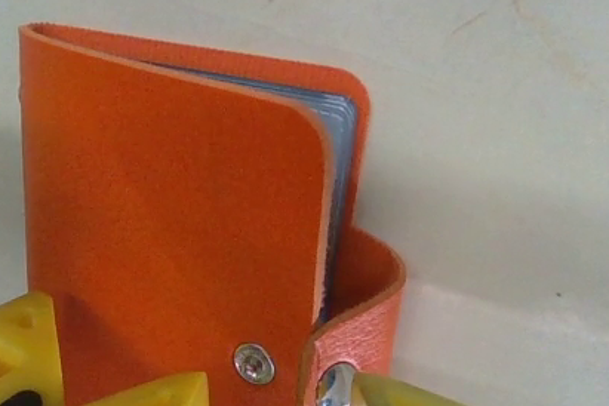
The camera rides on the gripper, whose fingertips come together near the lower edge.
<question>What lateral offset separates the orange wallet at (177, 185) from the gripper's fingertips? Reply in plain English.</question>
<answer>That's 1.8cm to the left.</answer>
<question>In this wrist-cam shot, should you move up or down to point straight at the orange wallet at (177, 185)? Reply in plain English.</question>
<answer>It's up.</answer>
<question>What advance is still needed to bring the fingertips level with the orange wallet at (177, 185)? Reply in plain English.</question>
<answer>2.1cm or so.</answer>
